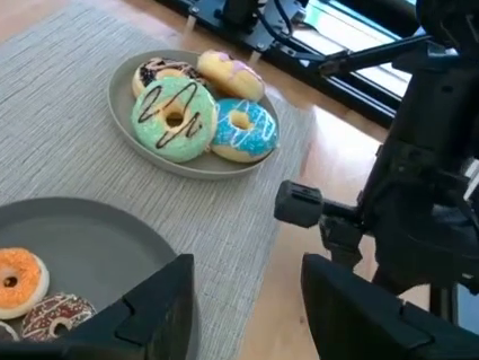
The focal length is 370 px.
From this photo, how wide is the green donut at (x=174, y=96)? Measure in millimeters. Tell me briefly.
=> The green donut at (x=174, y=96) is roughly 83 millimeters across.
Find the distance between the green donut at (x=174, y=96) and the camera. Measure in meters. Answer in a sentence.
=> In this image, the depth of the green donut at (x=174, y=96) is roughly 0.354 meters.
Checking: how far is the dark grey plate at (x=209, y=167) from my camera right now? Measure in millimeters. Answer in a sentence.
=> The camera is separated from the dark grey plate at (x=209, y=167) by 388 millimeters.
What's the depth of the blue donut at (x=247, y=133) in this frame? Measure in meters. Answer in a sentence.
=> In this image, the depth of the blue donut at (x=247, y=133) is roughly 0.389 meters.
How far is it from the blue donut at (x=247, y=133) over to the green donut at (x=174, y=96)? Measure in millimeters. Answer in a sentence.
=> In the real scene, the blue donut at (x=247, y=133) and the green donut at (x=174, y=96) are separated by 88 millimeters, point to point.
